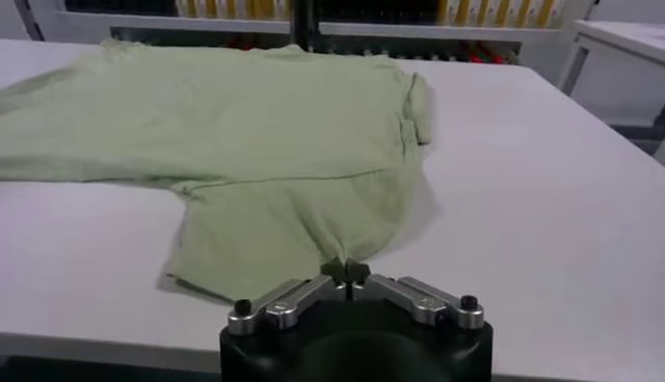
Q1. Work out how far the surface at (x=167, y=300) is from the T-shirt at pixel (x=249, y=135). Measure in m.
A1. 0.214

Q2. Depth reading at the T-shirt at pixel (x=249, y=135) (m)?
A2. 0.384

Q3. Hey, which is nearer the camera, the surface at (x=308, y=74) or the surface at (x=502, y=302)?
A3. surface at (x=502, y=302)

